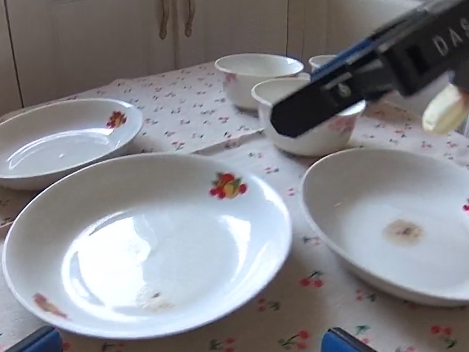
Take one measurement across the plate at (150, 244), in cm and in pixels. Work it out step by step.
Actual size ≈ 17.5 cm
Edges: (3, 262), (291, 229)
Size in pixels = √((291 − 3)² + (262 − 229)²) = 290 px
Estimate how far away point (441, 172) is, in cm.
29.7
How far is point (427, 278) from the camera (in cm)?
23.0
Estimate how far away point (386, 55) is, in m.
0.113
